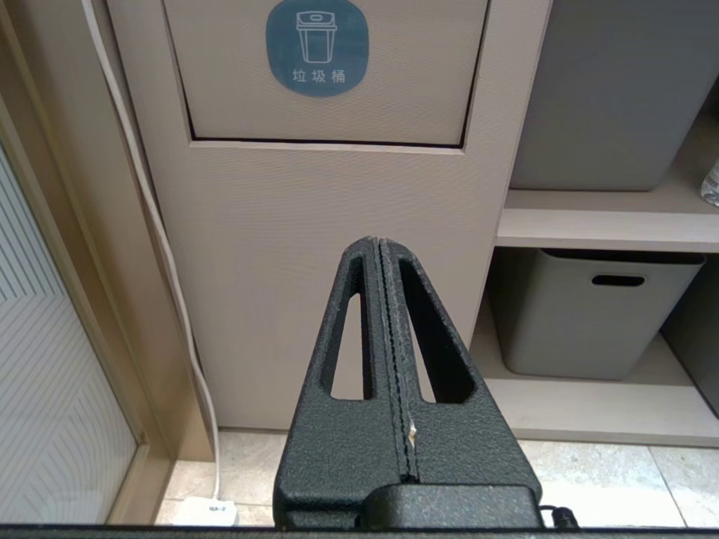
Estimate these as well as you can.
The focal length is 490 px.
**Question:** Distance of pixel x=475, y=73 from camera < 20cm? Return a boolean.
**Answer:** False

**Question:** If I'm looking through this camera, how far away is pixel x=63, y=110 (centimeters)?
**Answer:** Maybe 41.6cm.

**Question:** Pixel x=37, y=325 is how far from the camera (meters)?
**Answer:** 0.450m or so.

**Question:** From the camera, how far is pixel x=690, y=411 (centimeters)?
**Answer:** The depth is 89.9cm.

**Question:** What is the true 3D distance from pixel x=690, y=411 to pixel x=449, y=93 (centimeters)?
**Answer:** About 78.9cm.

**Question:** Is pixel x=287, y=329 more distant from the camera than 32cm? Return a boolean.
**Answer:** True

